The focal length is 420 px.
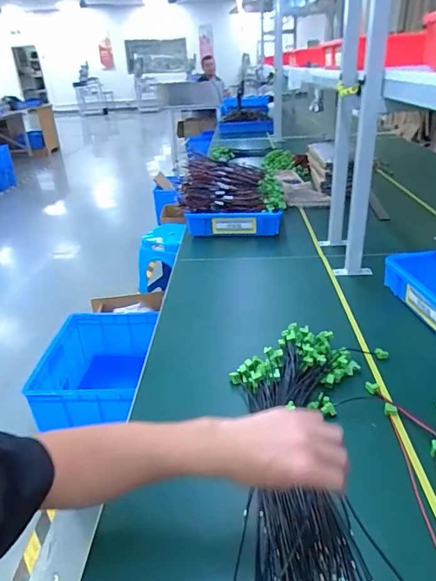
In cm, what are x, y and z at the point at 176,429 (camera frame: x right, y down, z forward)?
(-4.4, 14.8, 44.6)

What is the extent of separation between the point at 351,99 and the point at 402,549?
35.00 inches

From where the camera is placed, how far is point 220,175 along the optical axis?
1325mm

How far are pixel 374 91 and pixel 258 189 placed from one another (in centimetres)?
49.8

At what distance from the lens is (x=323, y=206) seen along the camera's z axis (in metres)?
1.416

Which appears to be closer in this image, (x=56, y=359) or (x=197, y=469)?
(x=197, y=469)

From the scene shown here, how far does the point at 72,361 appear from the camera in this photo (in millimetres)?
1331

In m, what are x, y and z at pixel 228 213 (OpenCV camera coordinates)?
(0.032, -0.226, 1.222)

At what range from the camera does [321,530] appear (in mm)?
461

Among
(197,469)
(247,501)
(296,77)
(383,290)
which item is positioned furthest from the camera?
(296,77)

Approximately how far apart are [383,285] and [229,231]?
48.0 centimetres

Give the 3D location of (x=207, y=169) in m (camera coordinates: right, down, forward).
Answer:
(-0.033, -0.382, 1.318)

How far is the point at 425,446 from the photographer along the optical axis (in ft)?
1.809

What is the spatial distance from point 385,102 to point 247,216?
0.480 meters

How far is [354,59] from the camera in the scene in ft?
3.322

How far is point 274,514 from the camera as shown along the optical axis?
0.480m

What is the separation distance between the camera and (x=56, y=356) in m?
1.299

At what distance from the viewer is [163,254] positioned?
1.897m

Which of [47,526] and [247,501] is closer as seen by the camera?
[247,501]

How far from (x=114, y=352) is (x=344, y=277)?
30.83 inches

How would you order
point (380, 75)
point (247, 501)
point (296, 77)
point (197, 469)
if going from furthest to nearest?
1. point (296, 77)
2. point (380, 75)
3. point (247, 501)
4. point (197, 469)

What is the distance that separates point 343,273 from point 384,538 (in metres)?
0.639

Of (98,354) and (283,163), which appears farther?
(283,163)
